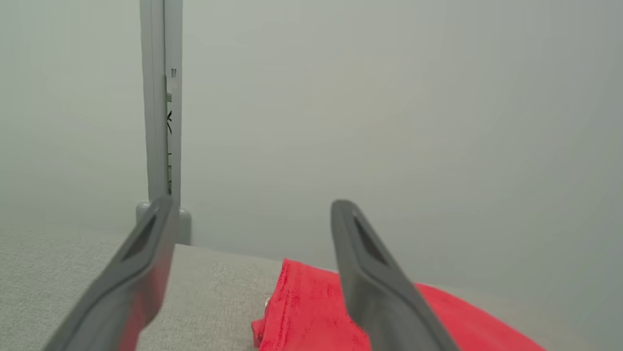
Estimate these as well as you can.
### Which one's further back, point (68, 254) or point (194, 215)?
Point (194, 215)

### Give the range difference of point (362, 150) relative to point (9, 335). Answer in cm.
40.2 centimeters

### Any idea how far point (68, 254) is from point (9, 335), in cm?
12.3 centimeters

